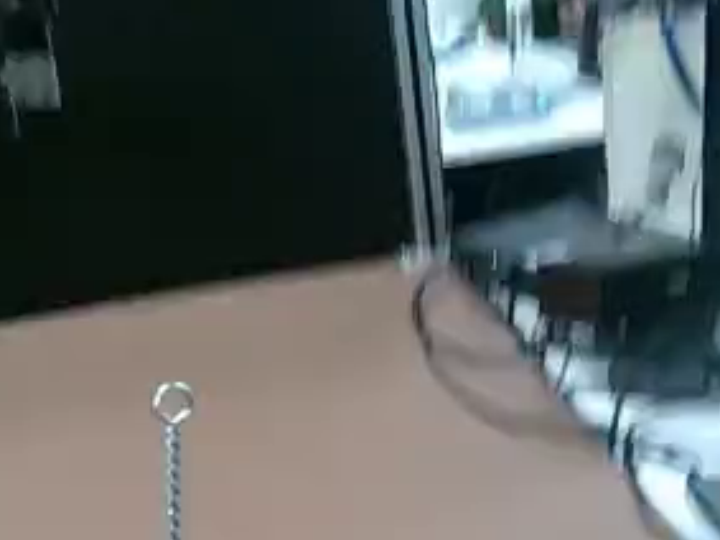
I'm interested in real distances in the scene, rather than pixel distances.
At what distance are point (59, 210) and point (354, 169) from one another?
0.402 meters

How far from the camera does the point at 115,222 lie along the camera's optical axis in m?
1.320

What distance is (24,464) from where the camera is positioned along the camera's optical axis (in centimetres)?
93.9

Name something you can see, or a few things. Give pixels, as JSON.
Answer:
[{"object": "test tube brush", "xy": [169, 500]}]

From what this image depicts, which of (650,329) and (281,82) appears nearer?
(650,329)

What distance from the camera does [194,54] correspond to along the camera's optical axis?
1262mm

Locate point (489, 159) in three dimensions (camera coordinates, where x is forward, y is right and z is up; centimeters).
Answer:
(202.0, 25.0, 21.7)

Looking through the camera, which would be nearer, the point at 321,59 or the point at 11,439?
the point at 11,439

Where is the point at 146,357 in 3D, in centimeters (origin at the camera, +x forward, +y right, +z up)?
(116.5, -25.9, -10.6)

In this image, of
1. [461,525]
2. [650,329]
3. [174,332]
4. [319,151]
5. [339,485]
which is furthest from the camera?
[319,151]

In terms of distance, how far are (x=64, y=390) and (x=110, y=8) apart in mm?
485

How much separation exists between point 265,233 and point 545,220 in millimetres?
369

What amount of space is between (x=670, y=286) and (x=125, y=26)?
71.6 cm

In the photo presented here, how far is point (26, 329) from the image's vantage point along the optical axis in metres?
1.311

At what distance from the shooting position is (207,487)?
0.863m

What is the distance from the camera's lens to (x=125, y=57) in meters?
1.249

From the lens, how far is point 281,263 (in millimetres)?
1372

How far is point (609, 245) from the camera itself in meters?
1.088
